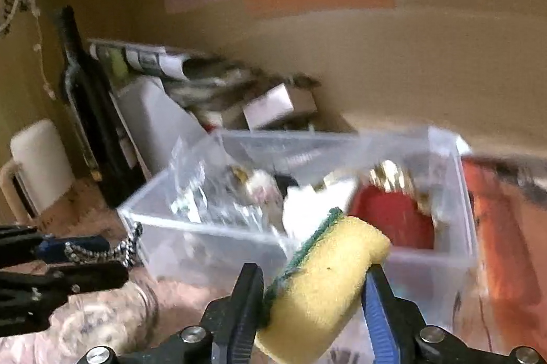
(1) Which direction, right or left, is a sideways-moving arm going if it passes over the dark bottle located at <113, 163> before the sponge?
Solution: Right.
(2) If a background remover erased everything farther away than the nearer of the dark bottle located at <113, 163> and the sponge, would the dark bottle located at <113, 163> be erased?
Solution: Yes.
(3) With depth measured from the camera, does `depth(the dark bottle located at <113, 163>) > depth(the sponge)` hold?
Solution: Yes.
(4) Would nudging the camera leftward bring the dark bottle located at <113, 163> closer to the middle of the view?
Solution: Yes.
